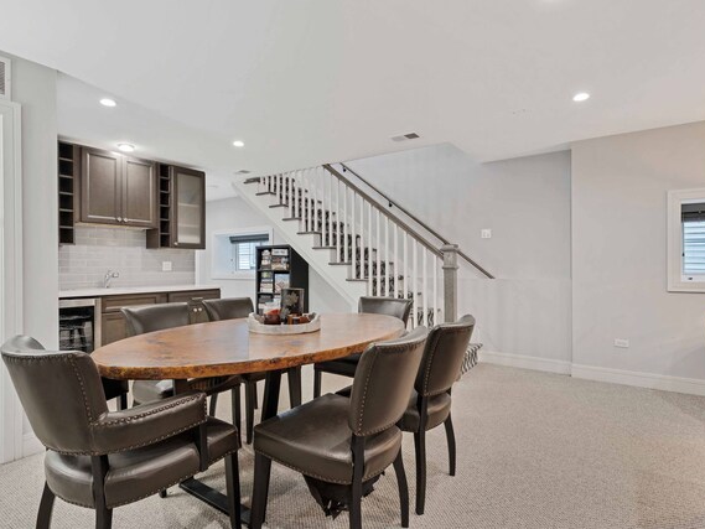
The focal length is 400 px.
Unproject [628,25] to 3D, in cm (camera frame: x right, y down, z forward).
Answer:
(144, -125, 211)

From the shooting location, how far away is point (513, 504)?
6.54ft

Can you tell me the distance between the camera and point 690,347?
3.72m

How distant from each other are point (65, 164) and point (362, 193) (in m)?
3.23

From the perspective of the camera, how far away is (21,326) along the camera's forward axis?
2438 mm

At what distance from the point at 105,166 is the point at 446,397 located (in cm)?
429

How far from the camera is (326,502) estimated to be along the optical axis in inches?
64.9

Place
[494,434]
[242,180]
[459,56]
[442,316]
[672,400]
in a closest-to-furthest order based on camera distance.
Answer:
[459,56], [494,434], [672,400], [442,316], [242,180]

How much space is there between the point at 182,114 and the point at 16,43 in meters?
1.17

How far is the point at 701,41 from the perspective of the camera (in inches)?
90.1

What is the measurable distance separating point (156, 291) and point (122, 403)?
2468 millimetres

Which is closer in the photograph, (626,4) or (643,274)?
(626,4)

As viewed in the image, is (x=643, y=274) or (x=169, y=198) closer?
(x=643, y=274)

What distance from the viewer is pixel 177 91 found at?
2.79 metres

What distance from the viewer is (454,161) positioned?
5.27 m

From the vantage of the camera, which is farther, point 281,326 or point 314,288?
point 314,288

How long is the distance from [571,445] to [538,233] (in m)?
2.68

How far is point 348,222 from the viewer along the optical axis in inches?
203

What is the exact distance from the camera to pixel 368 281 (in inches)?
187

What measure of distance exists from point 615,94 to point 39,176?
4079 millimetres

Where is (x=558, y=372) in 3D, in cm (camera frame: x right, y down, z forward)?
(227, 119, 444)

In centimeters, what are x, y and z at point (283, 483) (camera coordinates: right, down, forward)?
(-38, 119, 215)

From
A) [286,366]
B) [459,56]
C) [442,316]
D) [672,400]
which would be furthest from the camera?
[442,316]
